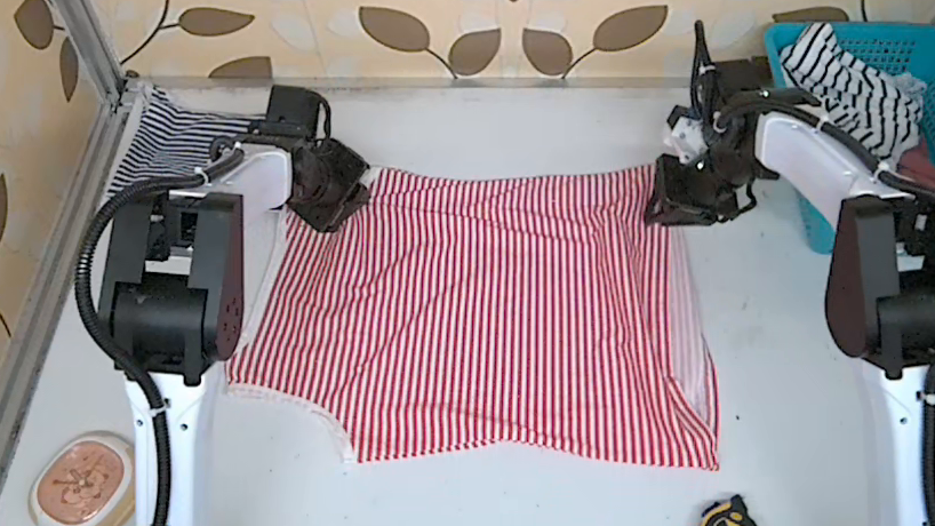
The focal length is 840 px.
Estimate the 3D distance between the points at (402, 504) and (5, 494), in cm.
41.2
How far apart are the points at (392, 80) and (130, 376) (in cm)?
71.2
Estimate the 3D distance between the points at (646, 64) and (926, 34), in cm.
38.0
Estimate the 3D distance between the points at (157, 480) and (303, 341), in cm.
34.7
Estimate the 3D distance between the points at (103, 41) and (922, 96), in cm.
115.4
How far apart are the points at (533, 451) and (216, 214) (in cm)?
45.1
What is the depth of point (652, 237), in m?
1.061
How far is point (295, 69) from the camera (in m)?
1.252
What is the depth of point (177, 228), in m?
0.659
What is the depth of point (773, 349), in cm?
96.9
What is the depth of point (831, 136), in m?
0.743
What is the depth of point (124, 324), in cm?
61.6
